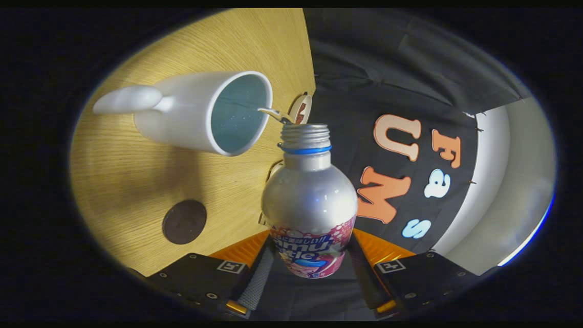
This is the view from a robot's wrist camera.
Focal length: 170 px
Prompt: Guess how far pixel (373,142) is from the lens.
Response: 66.1 cm.

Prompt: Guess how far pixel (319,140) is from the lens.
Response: 9.1 cm.

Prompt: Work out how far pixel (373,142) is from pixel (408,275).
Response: 70.7 cm.

